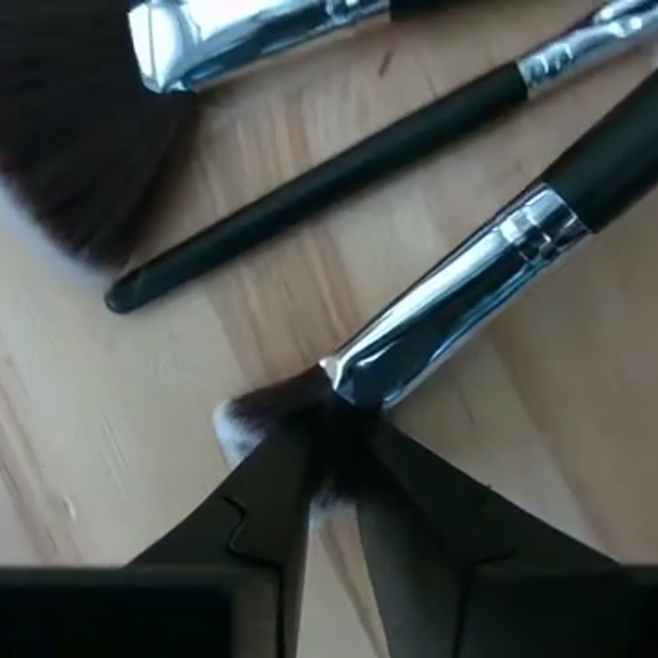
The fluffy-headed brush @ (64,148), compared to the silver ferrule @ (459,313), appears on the left side in the image.
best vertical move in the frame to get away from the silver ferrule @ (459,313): down
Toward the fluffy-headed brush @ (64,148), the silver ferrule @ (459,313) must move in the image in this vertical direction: up.
